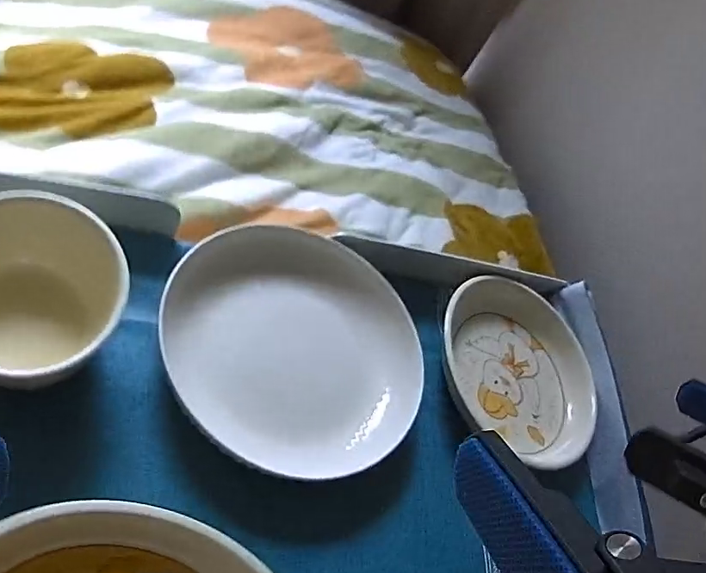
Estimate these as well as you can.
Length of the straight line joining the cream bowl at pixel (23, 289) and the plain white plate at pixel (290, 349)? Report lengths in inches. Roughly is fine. 7 in
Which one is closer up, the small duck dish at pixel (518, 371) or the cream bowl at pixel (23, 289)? the cream bowl
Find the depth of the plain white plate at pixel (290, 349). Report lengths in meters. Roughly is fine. 0.34 m
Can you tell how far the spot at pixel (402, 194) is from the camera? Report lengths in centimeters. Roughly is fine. 83 cm
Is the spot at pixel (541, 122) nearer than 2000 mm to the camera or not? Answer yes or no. yes
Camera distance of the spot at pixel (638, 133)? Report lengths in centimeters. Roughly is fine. 88 cm
